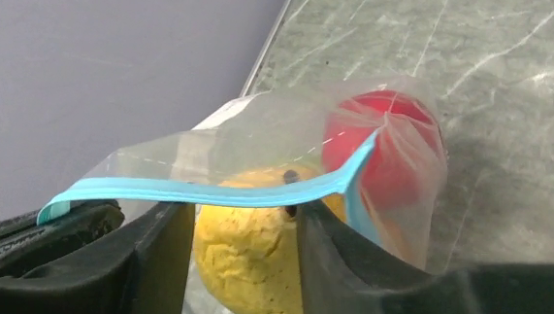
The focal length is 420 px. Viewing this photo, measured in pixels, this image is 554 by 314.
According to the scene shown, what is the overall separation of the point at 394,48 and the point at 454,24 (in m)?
0.053

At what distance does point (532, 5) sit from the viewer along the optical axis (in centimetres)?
30.0

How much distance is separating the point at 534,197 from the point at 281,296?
19.9 centimetres

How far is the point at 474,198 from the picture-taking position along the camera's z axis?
0.293 meters

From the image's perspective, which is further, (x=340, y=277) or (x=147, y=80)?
(x=147, y=80)

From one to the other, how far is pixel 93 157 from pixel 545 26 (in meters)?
0.449

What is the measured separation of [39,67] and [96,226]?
0.326 meters

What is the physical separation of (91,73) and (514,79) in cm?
39.7

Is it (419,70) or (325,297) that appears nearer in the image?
(325,297)

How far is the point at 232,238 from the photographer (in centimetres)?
14.9

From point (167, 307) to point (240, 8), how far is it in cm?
47.1

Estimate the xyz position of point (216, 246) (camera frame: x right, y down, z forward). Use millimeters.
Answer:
(-22, 32, 152)

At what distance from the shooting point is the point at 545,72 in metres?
0.283

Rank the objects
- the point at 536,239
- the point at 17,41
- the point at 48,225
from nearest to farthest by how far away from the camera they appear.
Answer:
the point at 48,225
the point at 536,239
the point at 17,41

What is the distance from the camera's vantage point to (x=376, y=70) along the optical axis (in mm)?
380

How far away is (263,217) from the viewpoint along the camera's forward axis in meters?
0.147

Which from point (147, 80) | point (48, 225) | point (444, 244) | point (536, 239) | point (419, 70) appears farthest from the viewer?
point (147, 80)

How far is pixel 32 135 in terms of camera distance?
43.1 cm

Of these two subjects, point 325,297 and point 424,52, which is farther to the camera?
point 424,52

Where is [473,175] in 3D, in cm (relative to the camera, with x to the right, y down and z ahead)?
(13.7, 1.3, 29.8)

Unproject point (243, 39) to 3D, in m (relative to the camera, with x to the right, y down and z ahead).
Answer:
(-0.044, -0.150, 0.533)

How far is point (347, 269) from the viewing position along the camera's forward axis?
3.04 inches

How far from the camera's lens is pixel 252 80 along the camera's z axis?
535 mm
